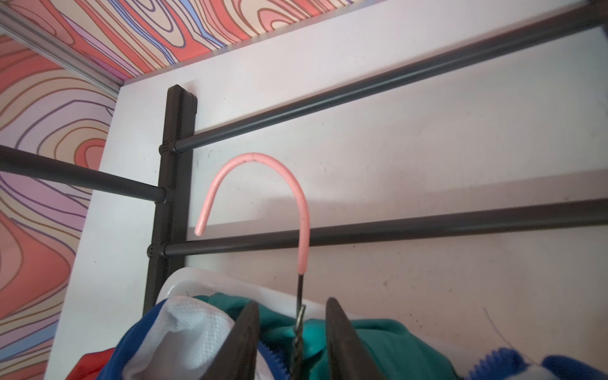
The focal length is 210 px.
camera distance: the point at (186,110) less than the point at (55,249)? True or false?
true

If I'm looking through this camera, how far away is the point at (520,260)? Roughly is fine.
It's about 192 mm away.

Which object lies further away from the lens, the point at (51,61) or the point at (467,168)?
The point at (51,61) lies farther out.

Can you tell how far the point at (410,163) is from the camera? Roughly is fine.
245 mm or so.

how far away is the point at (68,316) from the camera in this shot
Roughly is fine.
The point at (68,316) sits about 425 mm away.

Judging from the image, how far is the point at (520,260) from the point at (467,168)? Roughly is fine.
Estimated: 89 mm.

